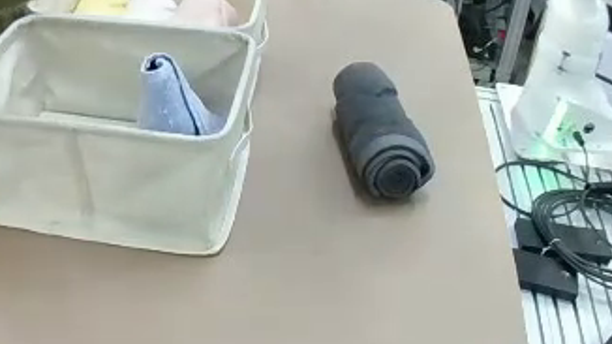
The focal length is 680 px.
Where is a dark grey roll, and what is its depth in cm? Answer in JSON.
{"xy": [389, 158], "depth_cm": 70.1}
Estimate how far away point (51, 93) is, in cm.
83.2
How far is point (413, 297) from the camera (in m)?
0.64
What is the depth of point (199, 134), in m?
0.63
